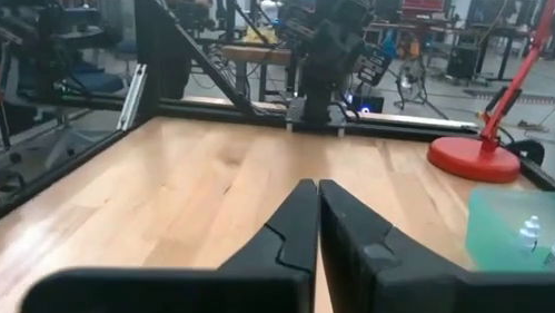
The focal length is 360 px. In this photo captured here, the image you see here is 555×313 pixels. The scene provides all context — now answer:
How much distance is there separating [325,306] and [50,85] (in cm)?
80.3

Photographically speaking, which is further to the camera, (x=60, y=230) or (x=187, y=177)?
(x=187, y=177)

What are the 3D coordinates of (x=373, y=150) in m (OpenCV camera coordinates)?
(0.179, -0.011, 0.675)

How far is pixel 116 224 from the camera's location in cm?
41.5

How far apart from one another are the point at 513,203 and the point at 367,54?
305mm

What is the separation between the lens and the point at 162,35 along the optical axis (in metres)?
0.739

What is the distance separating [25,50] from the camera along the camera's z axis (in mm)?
717

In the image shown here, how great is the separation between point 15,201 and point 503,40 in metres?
6.110

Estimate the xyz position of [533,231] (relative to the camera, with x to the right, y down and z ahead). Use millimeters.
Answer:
(277, 80, 388)

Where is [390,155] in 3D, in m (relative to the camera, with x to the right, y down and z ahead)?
(0.209, -0.002, 0.663)

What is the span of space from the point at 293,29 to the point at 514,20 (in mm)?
5316

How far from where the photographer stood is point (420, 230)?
444 millimetres

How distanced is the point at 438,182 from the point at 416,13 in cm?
500.0

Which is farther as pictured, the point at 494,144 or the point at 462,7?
the point at 462,7

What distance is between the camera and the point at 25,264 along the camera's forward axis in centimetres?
34.6

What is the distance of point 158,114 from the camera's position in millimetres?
791

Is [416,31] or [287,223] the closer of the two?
[287,223]

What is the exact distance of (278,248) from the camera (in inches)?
2.64

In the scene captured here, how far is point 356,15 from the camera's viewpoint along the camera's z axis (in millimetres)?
568

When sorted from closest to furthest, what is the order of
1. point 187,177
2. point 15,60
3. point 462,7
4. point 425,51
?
point 187,177 < point 15,60 < point 462,7 < point 425,51

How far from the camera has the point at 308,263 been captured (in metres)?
0.063

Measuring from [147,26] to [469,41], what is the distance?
17.548 ft

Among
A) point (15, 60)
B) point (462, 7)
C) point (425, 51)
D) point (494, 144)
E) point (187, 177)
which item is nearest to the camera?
point (187, 177)
